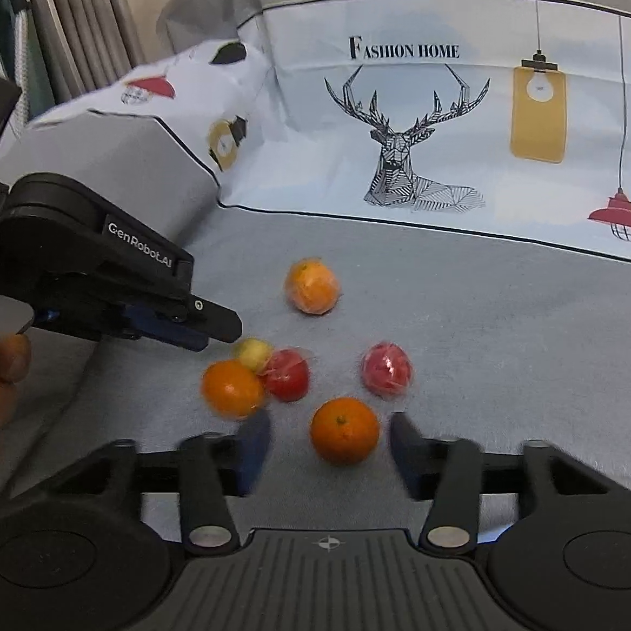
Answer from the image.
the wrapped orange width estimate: 4 centimetres.
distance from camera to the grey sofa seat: 25 centimetres.
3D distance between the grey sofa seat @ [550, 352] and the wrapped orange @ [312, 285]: 17 centimetres.
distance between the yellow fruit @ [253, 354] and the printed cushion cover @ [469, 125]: 33 centimetres.
